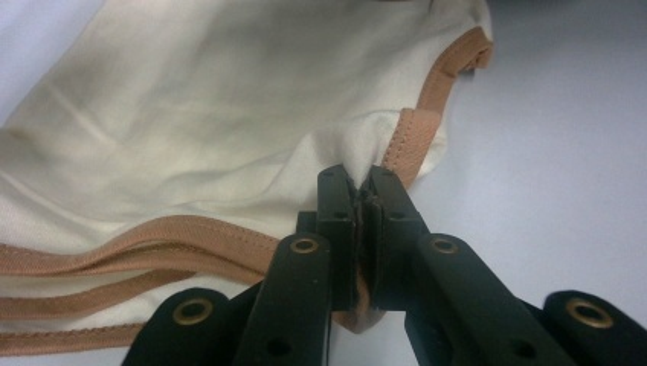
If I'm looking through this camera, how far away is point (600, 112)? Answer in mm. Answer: 148 mm
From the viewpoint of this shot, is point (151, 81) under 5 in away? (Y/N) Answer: N
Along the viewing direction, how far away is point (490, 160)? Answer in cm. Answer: 14.6 cm
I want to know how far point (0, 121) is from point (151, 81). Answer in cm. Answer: 9.3 cm
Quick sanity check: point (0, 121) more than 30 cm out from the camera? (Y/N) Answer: N
